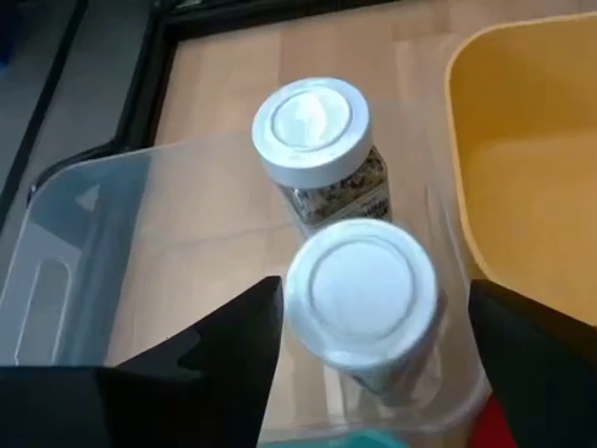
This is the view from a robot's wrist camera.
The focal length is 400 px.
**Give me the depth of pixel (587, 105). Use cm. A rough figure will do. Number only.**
22

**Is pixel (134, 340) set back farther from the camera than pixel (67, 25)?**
nope

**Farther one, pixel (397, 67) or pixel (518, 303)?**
pixel (397, 67)

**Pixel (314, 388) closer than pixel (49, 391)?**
nope

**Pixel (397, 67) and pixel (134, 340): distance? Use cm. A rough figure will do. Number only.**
27

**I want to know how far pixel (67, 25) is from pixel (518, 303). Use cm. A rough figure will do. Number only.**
282

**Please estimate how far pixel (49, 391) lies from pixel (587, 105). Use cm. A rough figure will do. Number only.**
27

